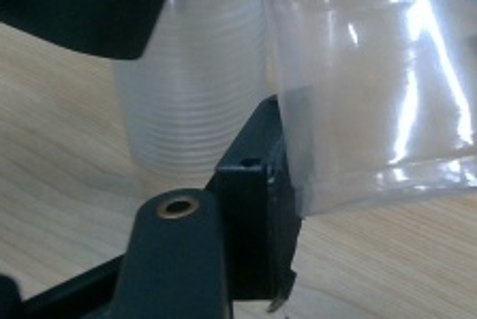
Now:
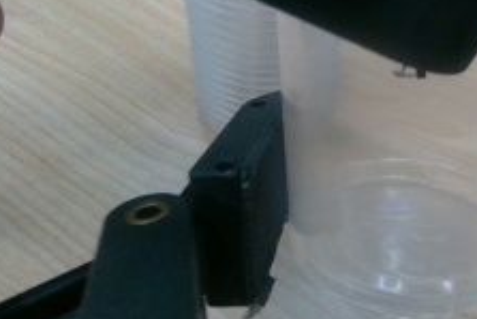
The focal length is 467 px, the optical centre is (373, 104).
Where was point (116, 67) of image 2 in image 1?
[42, 111]
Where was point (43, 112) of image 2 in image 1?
out of view
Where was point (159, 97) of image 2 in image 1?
[88, 138]
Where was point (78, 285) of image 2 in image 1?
on the gripper
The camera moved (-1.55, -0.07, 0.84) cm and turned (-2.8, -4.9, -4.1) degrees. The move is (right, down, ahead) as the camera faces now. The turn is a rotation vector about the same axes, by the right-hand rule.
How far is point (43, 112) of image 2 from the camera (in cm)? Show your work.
Match in image 1: out of view, so can't triangulate
Depth by eye ≈ 22.9 cm
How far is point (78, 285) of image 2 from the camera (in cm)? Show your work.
Match in image 1: it moves with the camera, so can't triangulate
Depth by eye ≈ 6.5 cm
